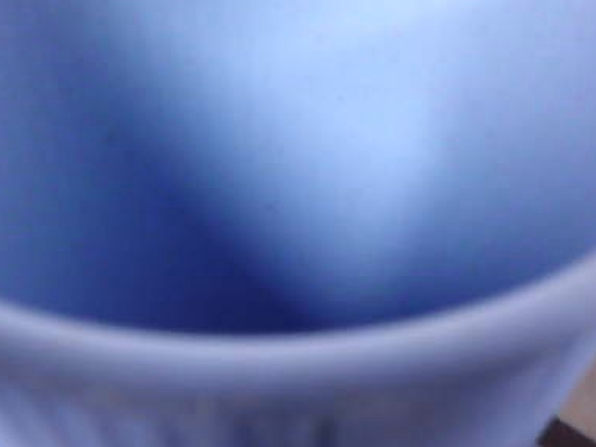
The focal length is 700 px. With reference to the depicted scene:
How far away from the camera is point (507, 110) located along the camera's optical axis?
0.317ft

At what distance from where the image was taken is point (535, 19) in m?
0.090

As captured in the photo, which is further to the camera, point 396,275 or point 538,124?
point 396,275

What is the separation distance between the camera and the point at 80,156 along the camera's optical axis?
0.104m

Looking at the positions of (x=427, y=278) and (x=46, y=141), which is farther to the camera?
(x=427, y=278)

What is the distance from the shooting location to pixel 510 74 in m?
0.095

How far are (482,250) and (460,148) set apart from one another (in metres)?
0.015

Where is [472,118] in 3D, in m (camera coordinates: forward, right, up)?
(0.102, 0.025, 0.015)

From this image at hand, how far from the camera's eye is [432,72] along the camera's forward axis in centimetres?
10.3

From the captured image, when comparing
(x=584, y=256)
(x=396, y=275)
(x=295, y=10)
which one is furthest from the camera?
(x=396, y=275)

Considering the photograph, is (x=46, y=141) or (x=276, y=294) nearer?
(x=46, y=141)

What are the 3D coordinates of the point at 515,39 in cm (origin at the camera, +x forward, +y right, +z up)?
(9.3, 2.8, 2.4)

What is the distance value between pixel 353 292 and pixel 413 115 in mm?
39

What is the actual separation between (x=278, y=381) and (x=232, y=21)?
70 millimetres

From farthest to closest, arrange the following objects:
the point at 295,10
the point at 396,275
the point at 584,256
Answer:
1. the point at 396,275
2. the point at 295,10
3. the point at 584,256

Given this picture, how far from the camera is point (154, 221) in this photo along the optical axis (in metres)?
0.120

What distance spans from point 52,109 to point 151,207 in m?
0.026

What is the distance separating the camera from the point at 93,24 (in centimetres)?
9.7

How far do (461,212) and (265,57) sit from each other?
0.038 metres

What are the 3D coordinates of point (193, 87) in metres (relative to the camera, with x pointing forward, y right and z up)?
(0.109, -0.016, 0.021)

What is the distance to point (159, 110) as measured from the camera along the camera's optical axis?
109 millimetres

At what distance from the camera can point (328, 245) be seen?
0.129 m
